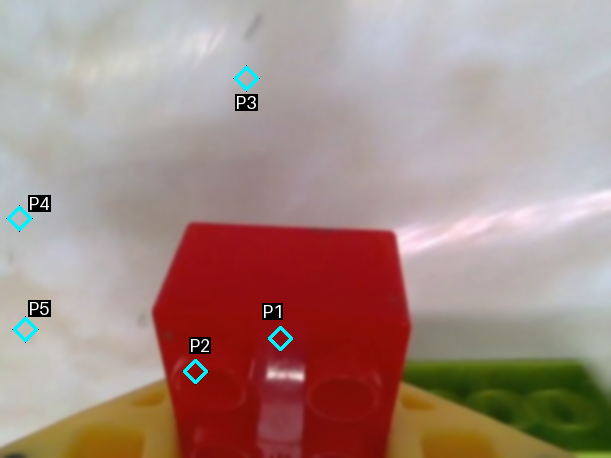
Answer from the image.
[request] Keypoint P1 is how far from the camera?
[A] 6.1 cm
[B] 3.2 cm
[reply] A
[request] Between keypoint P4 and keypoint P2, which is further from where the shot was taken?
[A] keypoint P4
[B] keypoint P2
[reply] A
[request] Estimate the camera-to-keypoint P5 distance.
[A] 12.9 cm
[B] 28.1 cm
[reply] A
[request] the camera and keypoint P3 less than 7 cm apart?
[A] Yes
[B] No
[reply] B
